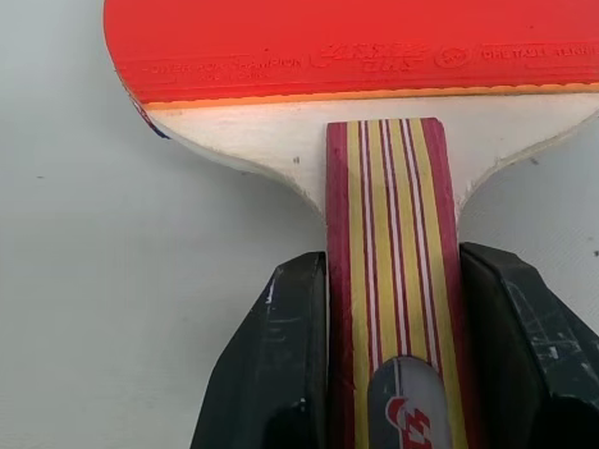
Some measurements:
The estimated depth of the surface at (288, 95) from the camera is 11.7 centimeters.
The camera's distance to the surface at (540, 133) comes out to 11.1 centimeters.
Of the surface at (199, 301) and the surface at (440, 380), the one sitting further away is the surface at (199, 301).
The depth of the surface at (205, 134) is 11.7 centimeters.
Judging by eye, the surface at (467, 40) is 11.8 centimeters from the camera.
